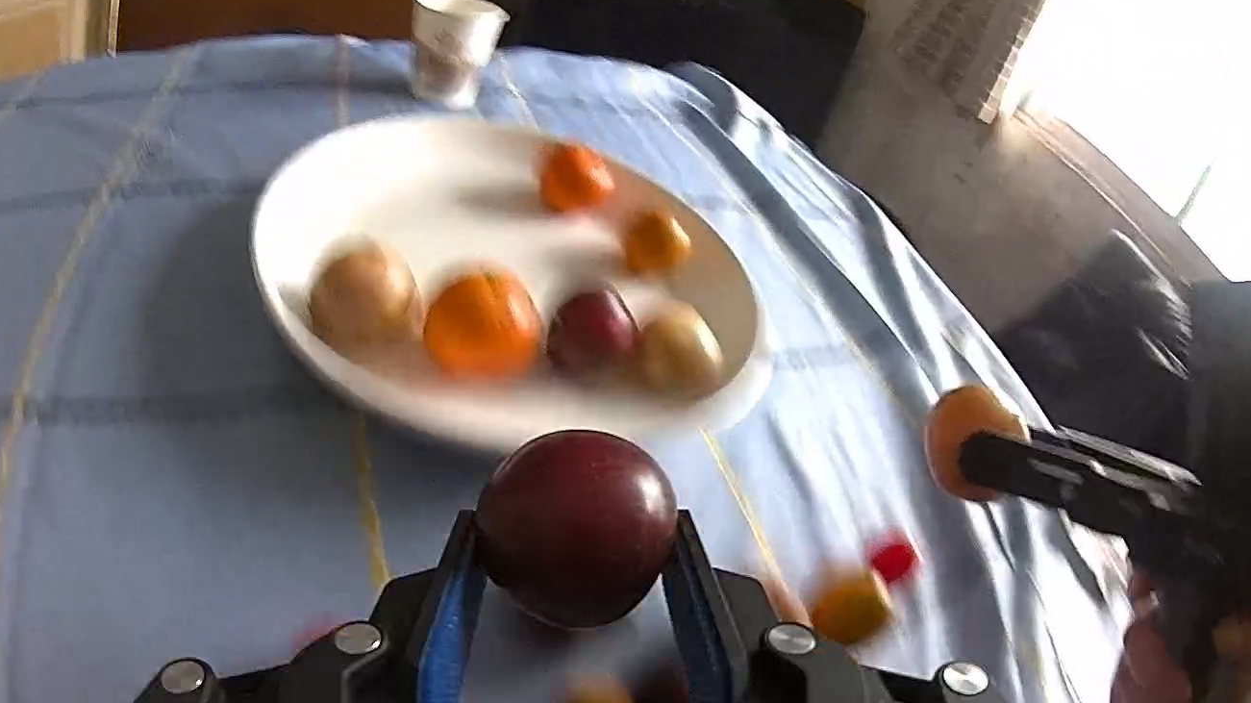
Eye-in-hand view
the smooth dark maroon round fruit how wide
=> About 0.037 m
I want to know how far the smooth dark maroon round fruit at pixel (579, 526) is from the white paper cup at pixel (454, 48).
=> About 0.423 m
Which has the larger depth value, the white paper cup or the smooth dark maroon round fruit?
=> The white paper cup
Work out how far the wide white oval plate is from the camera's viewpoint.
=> About 0.213 m
